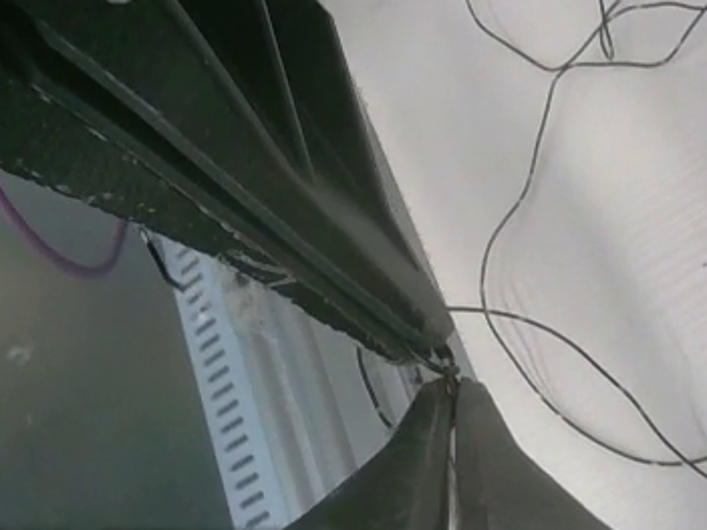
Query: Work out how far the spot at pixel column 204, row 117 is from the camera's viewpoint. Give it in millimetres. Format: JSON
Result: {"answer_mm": 126}
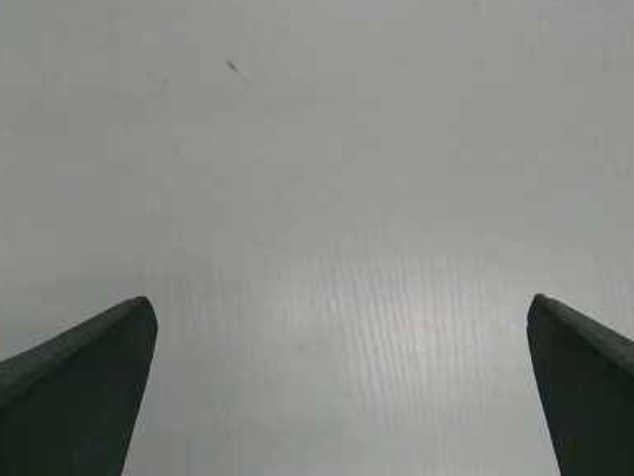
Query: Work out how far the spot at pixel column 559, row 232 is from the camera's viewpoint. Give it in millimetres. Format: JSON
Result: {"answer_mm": 319}
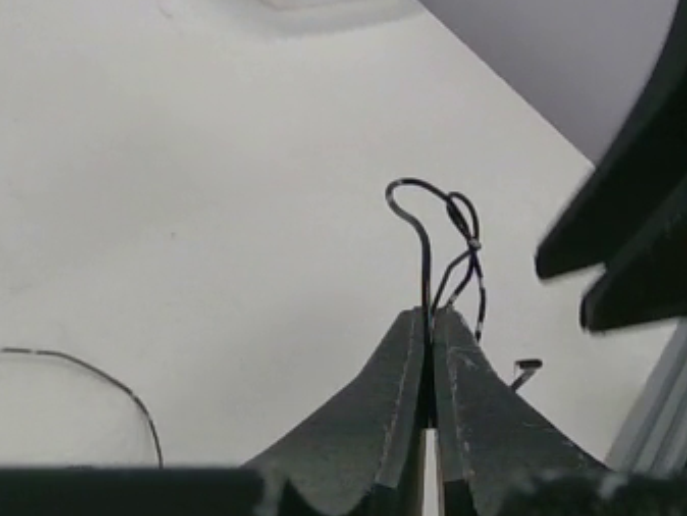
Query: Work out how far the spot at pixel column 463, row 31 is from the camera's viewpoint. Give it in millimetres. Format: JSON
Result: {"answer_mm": 828}
